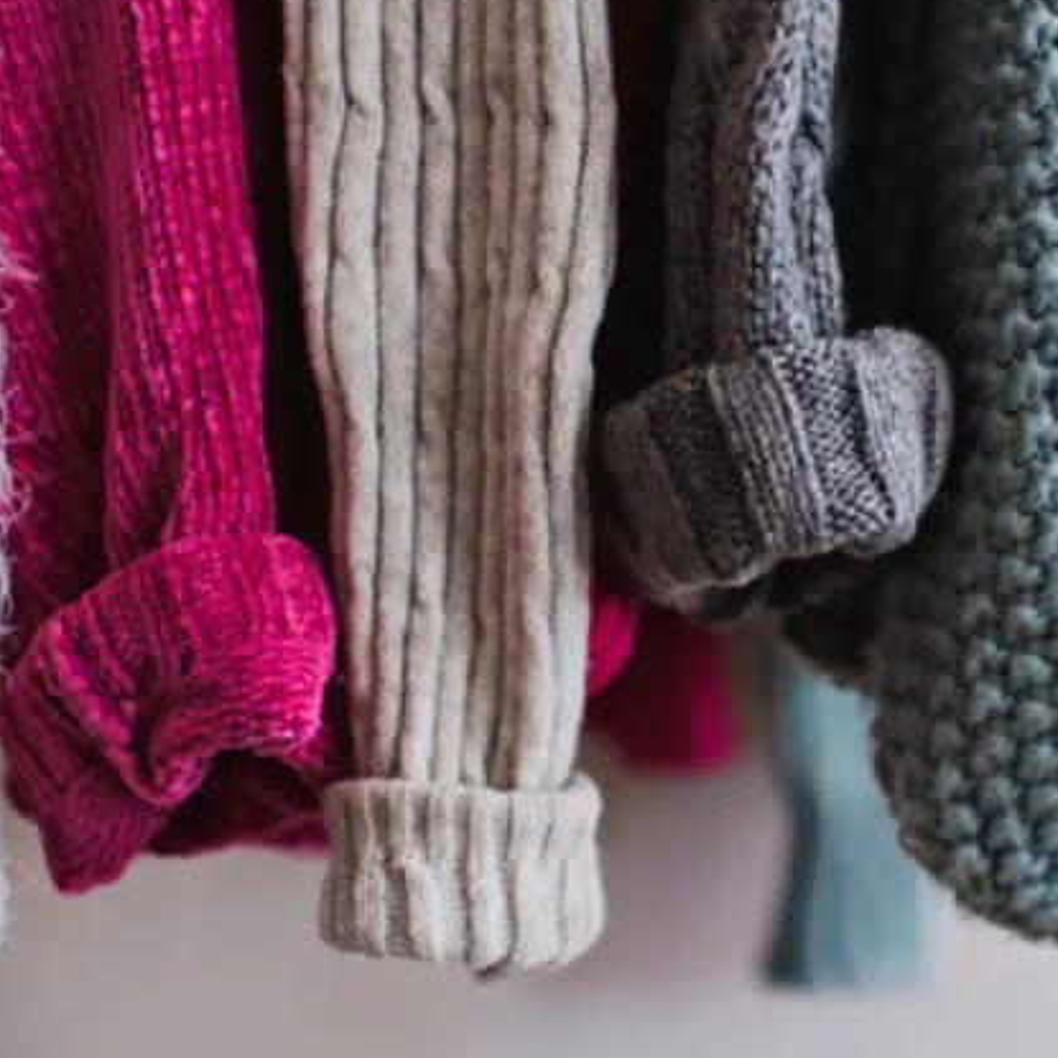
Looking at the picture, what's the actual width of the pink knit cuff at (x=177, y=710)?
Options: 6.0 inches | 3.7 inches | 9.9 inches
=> 3.7 inches
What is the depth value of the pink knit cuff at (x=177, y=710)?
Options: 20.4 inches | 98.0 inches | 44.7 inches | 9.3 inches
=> 20.4 inches
